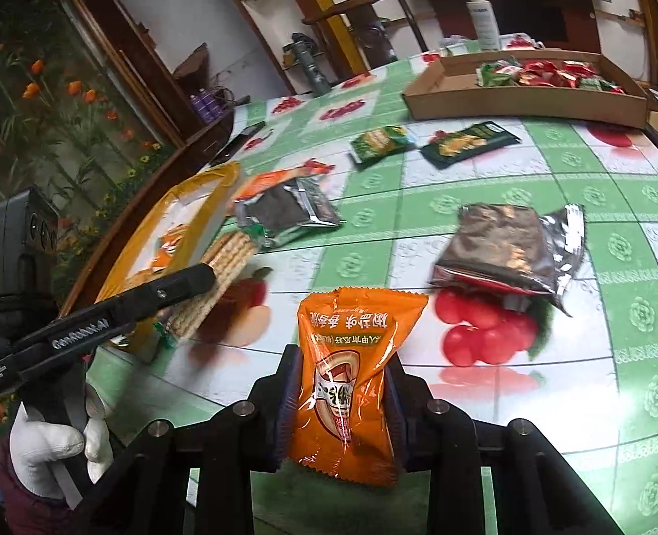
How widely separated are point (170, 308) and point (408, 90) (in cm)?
35.3

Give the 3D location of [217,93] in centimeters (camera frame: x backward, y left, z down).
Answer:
(-151.9, 71.9, -111.5)

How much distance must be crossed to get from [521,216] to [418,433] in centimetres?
13.6

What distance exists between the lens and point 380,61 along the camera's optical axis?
3.171ft

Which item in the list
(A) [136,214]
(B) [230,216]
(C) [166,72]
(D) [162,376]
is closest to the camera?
(D) [162,376]

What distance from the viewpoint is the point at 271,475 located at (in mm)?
132

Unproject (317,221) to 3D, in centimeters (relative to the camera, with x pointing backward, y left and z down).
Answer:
(-24.0, 0.9, -3.9)

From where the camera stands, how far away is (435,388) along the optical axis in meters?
0.130

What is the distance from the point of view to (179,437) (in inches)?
2.58

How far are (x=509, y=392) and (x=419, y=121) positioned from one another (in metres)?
0.318

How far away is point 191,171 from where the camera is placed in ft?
4.598

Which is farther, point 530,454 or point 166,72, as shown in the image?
point 166,72

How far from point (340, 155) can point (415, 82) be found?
152mm

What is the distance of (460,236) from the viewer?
0.496 ft

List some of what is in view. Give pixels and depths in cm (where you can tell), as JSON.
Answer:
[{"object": "crackers", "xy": [221, 274], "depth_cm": 19.5}, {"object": "orange snack packet", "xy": [353, 330], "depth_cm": 11.4}, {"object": "spray bottle", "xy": [483, 14]}]

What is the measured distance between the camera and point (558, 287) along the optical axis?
106mm

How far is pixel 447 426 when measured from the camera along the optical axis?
0.210ft

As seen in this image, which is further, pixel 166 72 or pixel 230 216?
pixel 166 72
